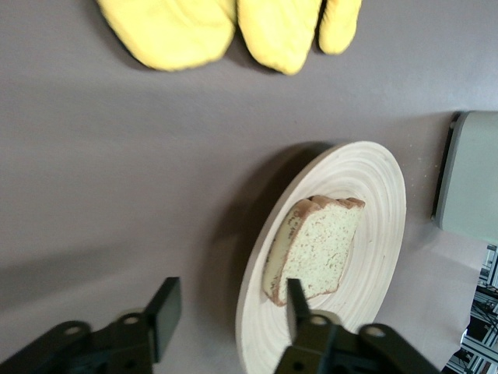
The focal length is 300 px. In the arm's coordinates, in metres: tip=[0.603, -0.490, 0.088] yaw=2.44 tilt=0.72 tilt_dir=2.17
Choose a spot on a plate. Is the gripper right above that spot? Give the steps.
Plate: pixel (362, 171)
Going straight down, the gripper lands at: (162, 249)
Offset right in the image ~ 0.223 m
Offset up in the image ~ 0.033 m
Image right, in the arm's axes = (cos(yaw), sin(yaw)) = (cos(2.44), sin(2.44)) = (-0.764, 0.645)
Image up, in the arm's axes = (-sin(yaw), cos(yaw)) = (-0.645, -0.764)
Move = offset right * image right + offset up * image up = 0.223 * (-0.764, 0.645) + 0.033 * (-0.645, -0.764) = (-0.192, 0.119) m
Target = tip + move = (0.603, -0.490) + (-0.192, 0.119) = (0.411, -0.371) m
Length of the move = sqrt((-0.192)**2 + 0.119**2) = 0.226 m
Lined up (within 0.02 m)? 0.226 >= 0.02, so no
